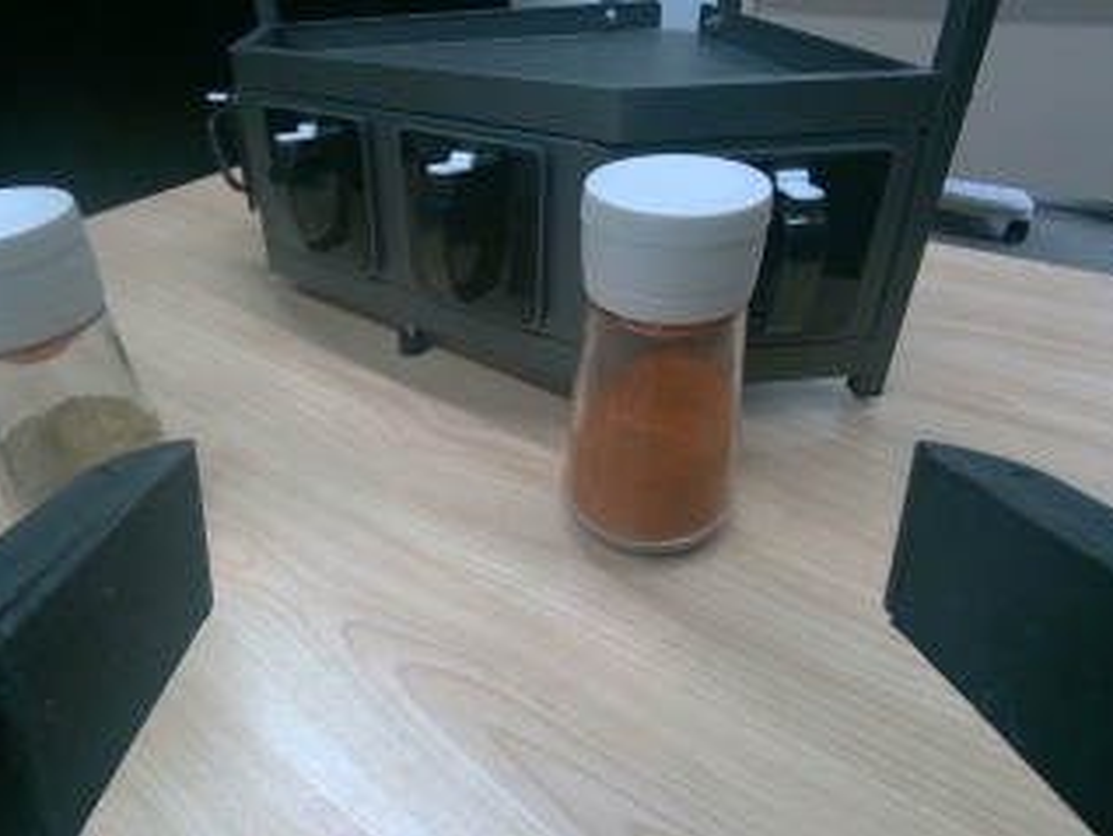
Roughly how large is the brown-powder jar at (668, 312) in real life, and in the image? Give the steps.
True span ≈ 14.4 cm
Endpoints: (653, 552), (679, 154)
Span in pixels = √((679 - 653)² + (552 - 154)²) = 399 px
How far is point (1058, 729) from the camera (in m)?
0.07
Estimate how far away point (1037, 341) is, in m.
0.41
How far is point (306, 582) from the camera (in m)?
0.30
